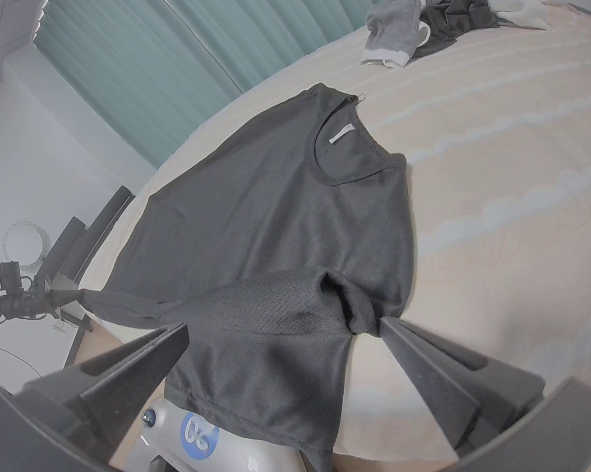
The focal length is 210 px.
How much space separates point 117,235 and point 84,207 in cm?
195.0

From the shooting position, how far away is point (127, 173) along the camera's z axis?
6.533 feet

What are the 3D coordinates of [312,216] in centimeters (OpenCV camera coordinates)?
(1.4, -1.5, 16.5)

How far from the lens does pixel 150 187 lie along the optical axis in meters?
0.834

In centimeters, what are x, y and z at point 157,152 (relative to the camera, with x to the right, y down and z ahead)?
(-166.3, -100.2, 208.0)

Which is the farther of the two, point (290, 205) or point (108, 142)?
point (108, 142)

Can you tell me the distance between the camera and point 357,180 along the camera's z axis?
0.160 meters

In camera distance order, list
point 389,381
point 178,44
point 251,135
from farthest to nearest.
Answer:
point 178,44 > point 251,135 > point 389,381

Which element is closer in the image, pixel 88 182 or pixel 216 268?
pixel 216 268

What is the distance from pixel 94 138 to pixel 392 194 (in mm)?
2966

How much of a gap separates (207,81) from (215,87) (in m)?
0.090

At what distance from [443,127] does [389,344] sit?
174 mm

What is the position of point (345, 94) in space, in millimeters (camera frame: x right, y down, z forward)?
(76, -202, 260)

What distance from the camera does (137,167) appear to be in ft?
6.846

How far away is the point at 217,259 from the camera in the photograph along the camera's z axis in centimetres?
20.4

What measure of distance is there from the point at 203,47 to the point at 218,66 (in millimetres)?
194

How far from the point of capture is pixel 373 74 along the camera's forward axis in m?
0.285

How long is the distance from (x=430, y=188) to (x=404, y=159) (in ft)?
0.105

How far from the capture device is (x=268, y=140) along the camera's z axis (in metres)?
0.321

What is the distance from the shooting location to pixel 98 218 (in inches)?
66.04

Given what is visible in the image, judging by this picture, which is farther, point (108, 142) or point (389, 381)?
point (108, 142)

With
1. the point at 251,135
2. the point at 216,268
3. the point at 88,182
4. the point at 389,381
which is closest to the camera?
the point at 389,381

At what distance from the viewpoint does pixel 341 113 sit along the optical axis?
0.789ft
